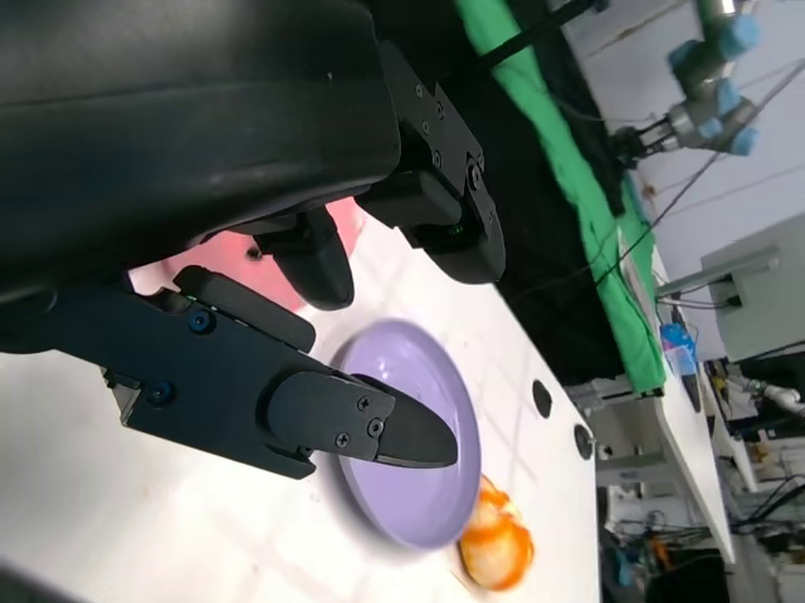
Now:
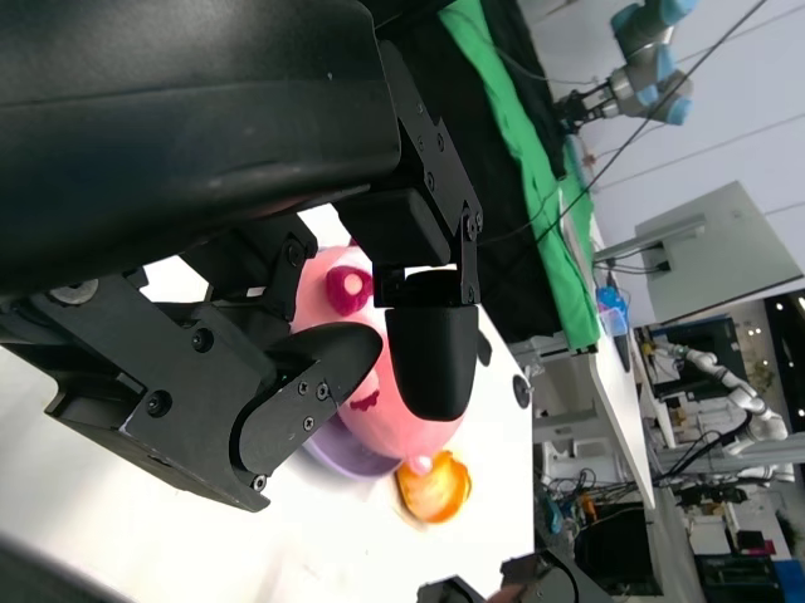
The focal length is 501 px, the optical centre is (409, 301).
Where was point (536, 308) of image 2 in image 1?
[596, 351]
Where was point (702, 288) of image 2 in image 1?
[778, 325]
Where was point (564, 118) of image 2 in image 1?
[621, 154]
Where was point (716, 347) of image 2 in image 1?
[798, 382]
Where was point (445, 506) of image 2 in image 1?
[508, 575]
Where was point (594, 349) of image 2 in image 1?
[660, 393]
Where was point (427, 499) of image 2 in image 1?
[489, 567]
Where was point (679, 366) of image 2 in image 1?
[757, 402]
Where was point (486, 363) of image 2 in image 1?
[546, 415]
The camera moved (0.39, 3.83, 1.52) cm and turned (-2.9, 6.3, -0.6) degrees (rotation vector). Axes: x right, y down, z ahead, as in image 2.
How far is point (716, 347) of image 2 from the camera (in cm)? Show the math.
Same point in image 1: (798, 382)
Lens distortion: small
With the camera's turn undone = (798, 382) rotated by (2.9, -6.3, 0.6) degrees = (714, 355)
Disparity in y = 355 - 347 = 8 px, too small to triangulate
Depth ≈ 228.8 cm
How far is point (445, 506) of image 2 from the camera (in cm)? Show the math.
Same point in image 1: (508, 575)
Lens distortion: small
With the camera's turn undone = (508, 575) rotated by (2.9, -6.3, 0.6) degrees = (447, 540)
Disparity in y = 540 - 506 = 34 px
Pixels from centre = 540 - 301 = 239 px
Depth = (focal length · move down - pixels from centre · move ahead) / disparity = (501 · 3.83 - 239 · 1.52) / 34 = (1918.83 - 363.28) / 34 = 1555.55 / 34 = 45.8 cm
